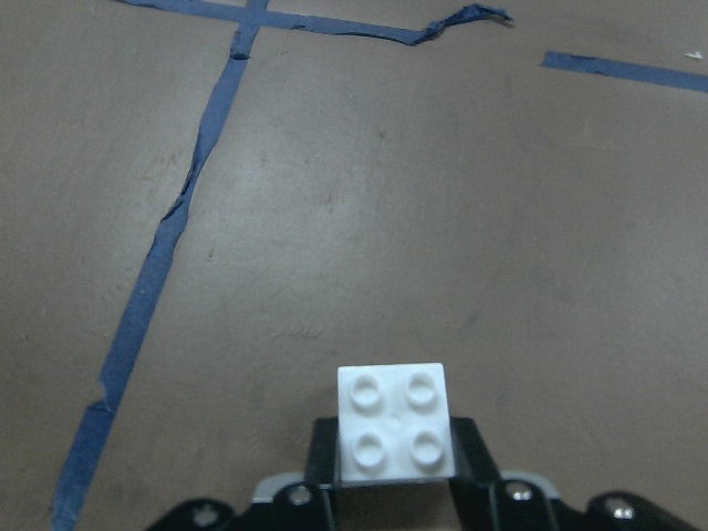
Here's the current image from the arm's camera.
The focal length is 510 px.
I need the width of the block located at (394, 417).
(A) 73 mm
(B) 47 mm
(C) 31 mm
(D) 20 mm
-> C
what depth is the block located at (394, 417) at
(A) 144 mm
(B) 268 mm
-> A
